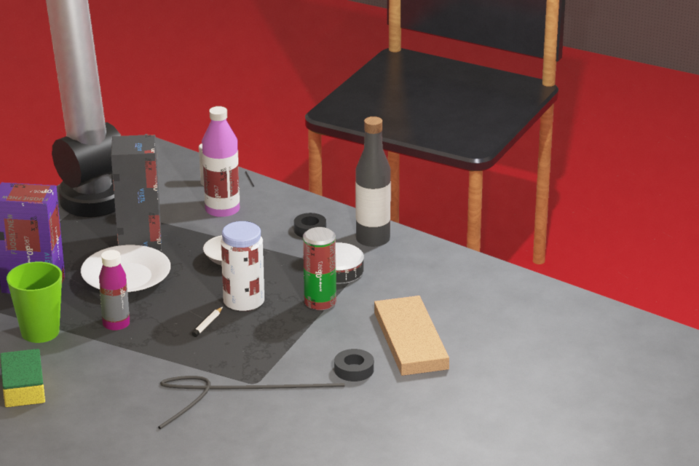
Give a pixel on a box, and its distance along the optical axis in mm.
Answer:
(411, 336), 3033 mm

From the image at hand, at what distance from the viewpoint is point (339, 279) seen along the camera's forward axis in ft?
10.500

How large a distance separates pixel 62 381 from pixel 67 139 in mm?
557

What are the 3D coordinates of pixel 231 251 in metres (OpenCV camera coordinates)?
(-0.190, 0.030, 3.076)

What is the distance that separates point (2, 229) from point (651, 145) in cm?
226.0

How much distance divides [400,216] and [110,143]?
1.355 meters

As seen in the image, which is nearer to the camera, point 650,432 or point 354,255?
point 650,432

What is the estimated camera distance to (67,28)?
3260mm

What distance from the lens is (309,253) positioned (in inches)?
121.39

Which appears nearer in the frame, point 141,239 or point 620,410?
point 620,410

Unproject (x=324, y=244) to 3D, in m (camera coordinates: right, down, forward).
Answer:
(-0.041, 0.018, 3.070)

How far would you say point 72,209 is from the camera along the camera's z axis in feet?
11.160

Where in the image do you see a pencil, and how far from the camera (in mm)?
(206,322), 3093 mm

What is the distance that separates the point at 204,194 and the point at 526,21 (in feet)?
3.485

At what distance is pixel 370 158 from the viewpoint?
3238 millimetres

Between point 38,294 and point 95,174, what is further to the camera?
point 95,174

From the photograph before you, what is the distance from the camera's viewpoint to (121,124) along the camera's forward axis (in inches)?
198.12

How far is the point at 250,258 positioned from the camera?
3.083m

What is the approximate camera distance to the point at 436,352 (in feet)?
9.824
